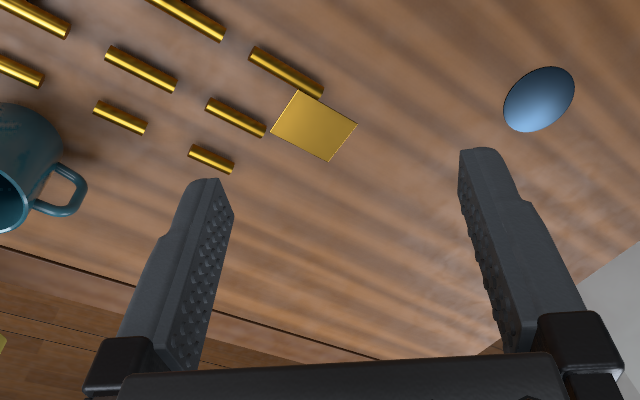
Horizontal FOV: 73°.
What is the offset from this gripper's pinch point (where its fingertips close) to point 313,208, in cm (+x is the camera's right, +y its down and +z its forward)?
(-1.4, 1.5, 43.0)

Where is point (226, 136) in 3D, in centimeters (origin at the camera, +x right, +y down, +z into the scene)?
(-10.3, -7.0, 48.2)

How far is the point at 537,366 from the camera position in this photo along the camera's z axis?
6.3 centimetres

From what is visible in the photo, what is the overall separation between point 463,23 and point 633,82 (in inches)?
8.85

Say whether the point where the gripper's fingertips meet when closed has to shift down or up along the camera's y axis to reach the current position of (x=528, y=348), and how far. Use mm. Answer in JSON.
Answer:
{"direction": "down", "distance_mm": 33}

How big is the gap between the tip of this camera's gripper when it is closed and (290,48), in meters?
0.333

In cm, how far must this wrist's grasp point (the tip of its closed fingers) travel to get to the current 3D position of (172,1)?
32.9

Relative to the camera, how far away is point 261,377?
69mm

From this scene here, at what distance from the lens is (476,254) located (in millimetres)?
109

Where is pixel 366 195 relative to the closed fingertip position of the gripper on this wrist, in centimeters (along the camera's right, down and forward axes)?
(5.4, -0.1, 42.5)

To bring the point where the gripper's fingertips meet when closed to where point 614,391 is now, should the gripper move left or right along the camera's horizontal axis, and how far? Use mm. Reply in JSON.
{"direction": "right", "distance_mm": 41}

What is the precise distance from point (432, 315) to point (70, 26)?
64.1cm

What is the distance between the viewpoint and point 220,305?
66.1 cm

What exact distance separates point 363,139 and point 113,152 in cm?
27.9

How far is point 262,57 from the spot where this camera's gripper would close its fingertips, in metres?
0.321

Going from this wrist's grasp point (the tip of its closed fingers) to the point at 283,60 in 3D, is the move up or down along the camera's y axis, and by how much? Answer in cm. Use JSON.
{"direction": "up", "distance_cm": 13.5}

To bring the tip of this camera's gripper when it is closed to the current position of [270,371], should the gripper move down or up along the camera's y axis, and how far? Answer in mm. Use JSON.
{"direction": "down", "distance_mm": 32}

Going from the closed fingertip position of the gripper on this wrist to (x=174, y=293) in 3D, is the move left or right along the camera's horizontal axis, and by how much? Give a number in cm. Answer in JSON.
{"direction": "left", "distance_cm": 3.9}

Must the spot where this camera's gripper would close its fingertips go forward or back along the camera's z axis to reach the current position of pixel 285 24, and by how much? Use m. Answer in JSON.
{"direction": "forward", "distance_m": 0.284}

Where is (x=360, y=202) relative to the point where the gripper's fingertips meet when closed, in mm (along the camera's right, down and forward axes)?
(47, 8, 432)
